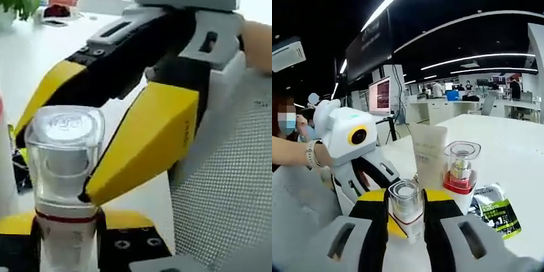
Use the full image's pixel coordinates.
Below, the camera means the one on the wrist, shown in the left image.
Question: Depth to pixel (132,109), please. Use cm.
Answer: Roughly 7.7 cm.

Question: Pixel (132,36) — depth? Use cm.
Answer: It's roughly 12.0 cm from the lens.

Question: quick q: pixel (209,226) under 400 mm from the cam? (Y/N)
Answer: Y

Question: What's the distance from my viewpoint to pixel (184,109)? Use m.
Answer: About 0.075 m from the camera.

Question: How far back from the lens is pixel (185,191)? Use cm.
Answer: I'd estimate 25.2 cm.

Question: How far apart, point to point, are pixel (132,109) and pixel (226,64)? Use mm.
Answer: Looks like 50 mm.

